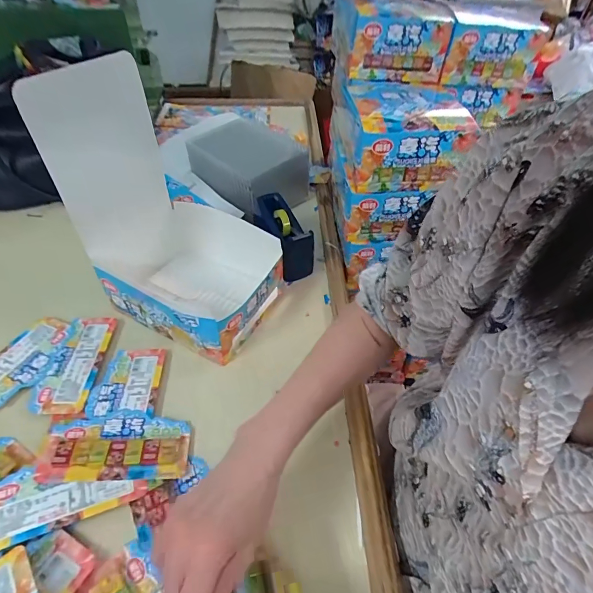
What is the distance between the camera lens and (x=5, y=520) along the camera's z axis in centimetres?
35.3

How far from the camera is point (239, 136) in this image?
29.73 inches

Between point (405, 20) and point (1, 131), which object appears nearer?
point (405, 20)

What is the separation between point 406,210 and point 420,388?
27.3 centimetres

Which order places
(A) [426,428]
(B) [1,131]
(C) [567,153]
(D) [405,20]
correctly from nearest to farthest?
(C) [567,153]
(A) [426,428]
(D) [405,20]
(B) [1,131]

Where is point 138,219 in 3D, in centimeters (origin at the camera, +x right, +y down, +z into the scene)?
(-22.9, -11.2, 55.6)

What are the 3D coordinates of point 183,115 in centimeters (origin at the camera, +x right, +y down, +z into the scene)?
(-31.5, -50.6, 107.0)

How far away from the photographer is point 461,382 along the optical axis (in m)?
0.24

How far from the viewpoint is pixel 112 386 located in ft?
1.54

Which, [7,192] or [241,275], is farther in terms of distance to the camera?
[7,192]

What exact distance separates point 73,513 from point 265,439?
0.692 ft

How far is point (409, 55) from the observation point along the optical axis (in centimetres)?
59.5

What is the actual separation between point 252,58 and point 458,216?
88.81 inches

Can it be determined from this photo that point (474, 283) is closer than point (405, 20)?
Yes

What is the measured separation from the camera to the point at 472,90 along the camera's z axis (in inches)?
25.49

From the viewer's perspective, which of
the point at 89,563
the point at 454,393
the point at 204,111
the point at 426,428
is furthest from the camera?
the point at 204,111

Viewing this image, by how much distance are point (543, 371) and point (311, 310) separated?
43.9 cm

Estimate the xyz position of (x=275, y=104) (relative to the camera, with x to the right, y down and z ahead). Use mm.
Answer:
(-60, -543, 1085)

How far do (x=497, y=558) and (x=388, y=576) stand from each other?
0.566ft

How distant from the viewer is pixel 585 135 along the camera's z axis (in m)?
0.20

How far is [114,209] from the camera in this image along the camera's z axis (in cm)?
52.3

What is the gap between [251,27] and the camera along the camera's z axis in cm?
197.2
